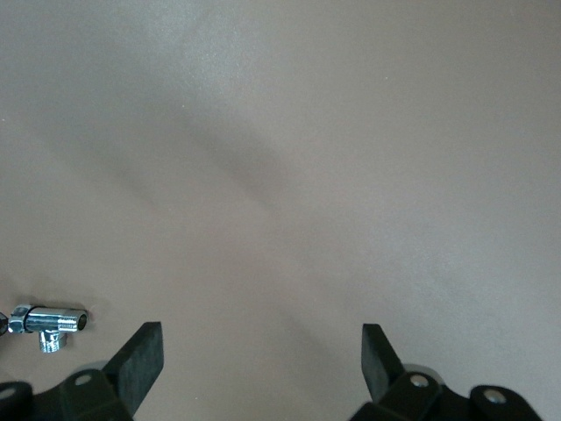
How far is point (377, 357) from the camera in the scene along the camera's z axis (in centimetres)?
12.4

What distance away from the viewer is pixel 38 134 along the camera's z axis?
0.28 metres

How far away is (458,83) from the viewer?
262mm

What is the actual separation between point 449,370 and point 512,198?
0.530ft

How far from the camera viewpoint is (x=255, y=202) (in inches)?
11.20

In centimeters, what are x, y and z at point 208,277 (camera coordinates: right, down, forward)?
(-6.6, 5.6, 29.8)

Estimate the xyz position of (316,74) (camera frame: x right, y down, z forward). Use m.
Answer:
(0.026, -0.110, 0.265)

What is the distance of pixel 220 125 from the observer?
10.82 inches

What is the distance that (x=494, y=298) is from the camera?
0.29 meters

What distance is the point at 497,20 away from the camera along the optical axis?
0.25 meters

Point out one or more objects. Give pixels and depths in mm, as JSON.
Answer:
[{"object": "small chrome pipe fitting", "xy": [46, 320], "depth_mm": 293}]

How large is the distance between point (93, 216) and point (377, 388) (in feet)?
0.88

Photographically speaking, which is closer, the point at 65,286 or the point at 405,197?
the point at 405,197

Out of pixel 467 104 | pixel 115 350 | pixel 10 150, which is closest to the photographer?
pixel 467 104

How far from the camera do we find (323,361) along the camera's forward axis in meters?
0.31

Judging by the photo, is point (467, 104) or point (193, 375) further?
point (193, 375)

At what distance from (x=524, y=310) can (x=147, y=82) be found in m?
0.37

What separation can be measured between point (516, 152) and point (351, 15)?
0.17 m
